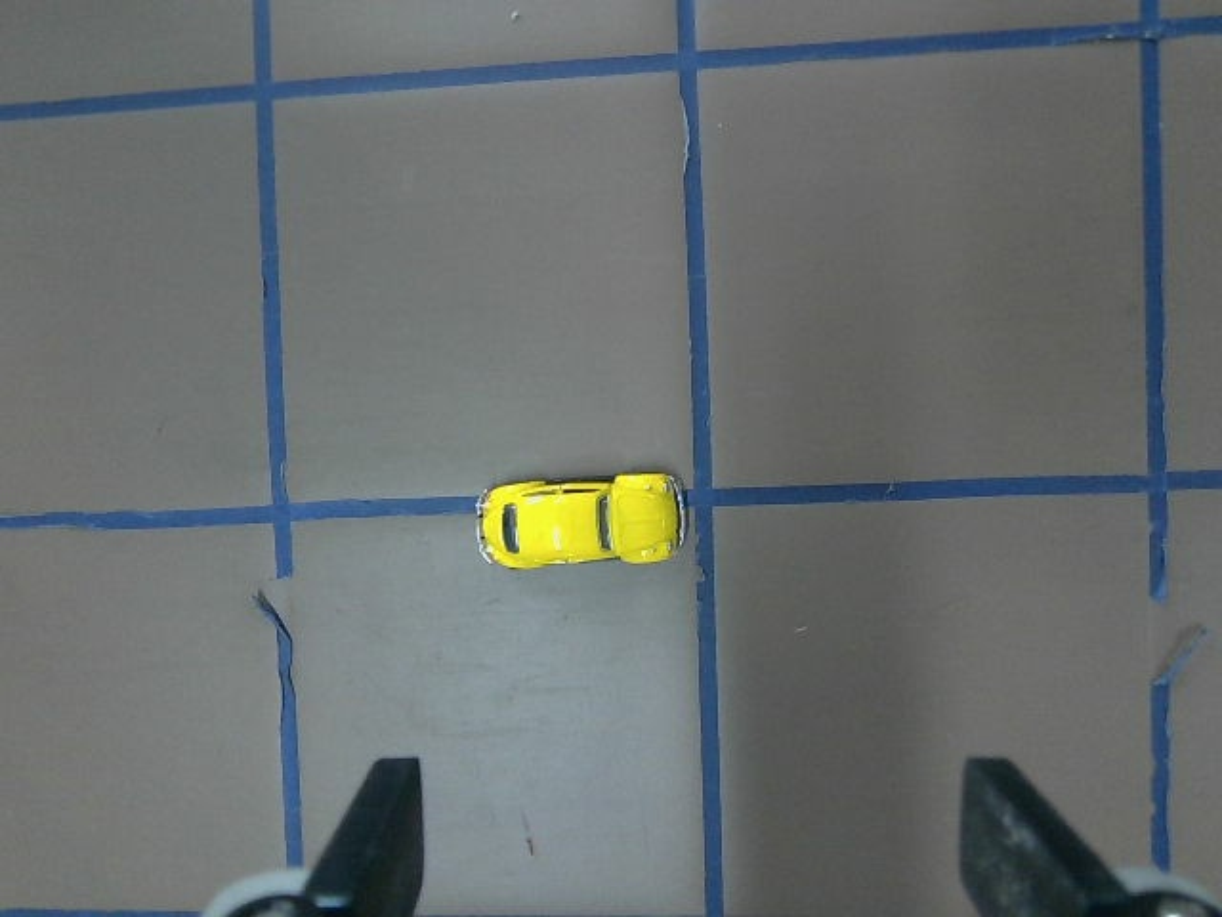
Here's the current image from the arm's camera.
Looking at the picture, what's the actual width of the car? Measure in centimetres.
Answer: 4.3 centimetres
depth from camera for the car
Measure in centimetres.
Answer: 45.9 centimetres
Length of the car? Measure in centimetres.
Answer: 11.4 centimetres
